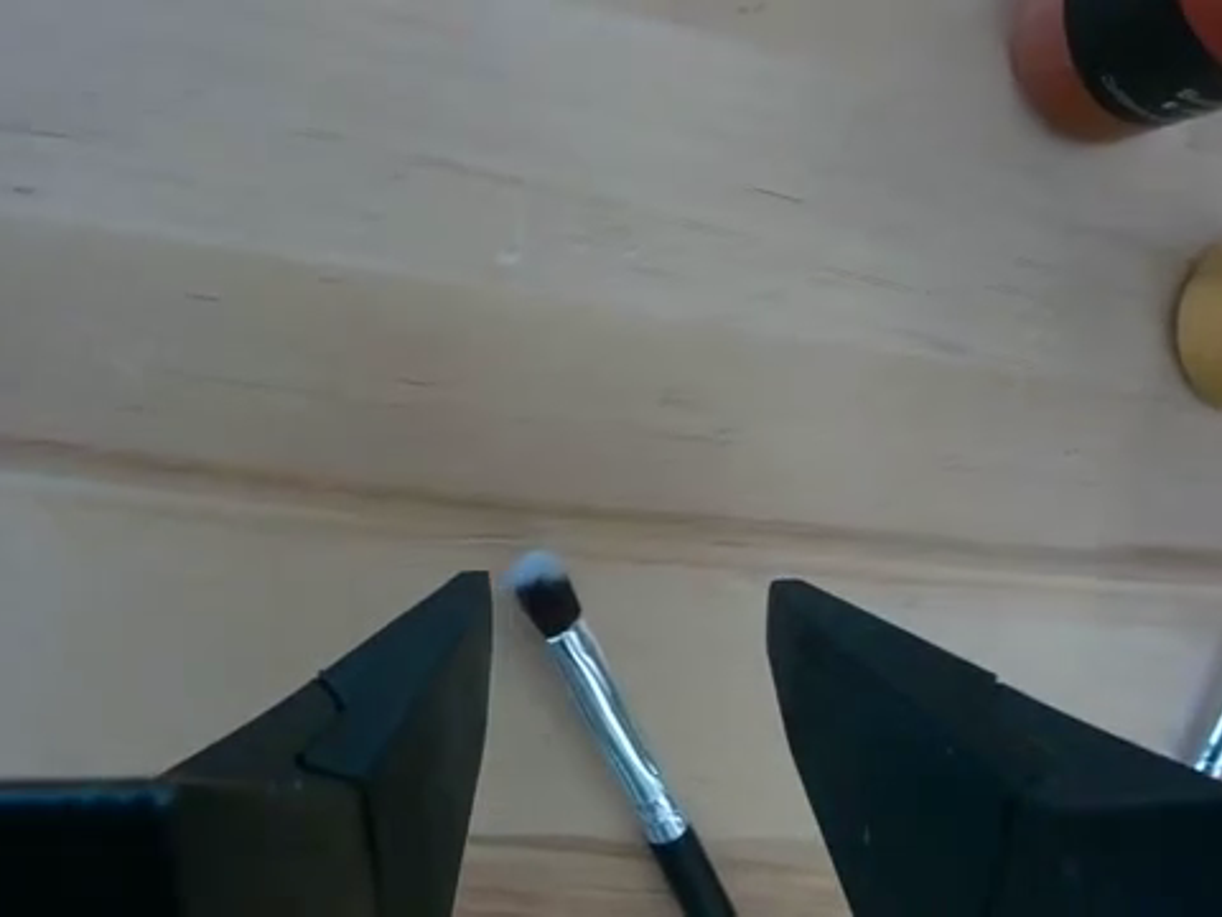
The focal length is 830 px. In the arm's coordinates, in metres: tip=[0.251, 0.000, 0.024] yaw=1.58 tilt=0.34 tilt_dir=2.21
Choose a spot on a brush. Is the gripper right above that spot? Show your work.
Brush: at (596, 714)
Going straight down, the gripper lands at: (581, 565)
Error right in the image ≈ 0.003 m
Error up in the image ≈ -0.024 m
Image right, in the arm's axes = (cos(yaw), sin(yaw)) = (cos(1.58), sin(1.58)) = (-0.009, 1.000)
Image up, in the arm's axes = (-sin(yaw), cos(yaw)) = (-1.000, -0.009)
Move = error right * image right + error up * image up = 0.003 * (-0.009, 1.000) + (-0.024) * (-1.000, -0.009) = (0.024, 0.003) m
Target = tip + move = (0.251, 0.000) + (0.024, 0.003) = (0.275, 0.003) m
Length of the move = sqrt(0.024^2 + 0.003^2) = 0.024 m
Lined up (within 0.02 m)? 0.024 >= 0.02, so no
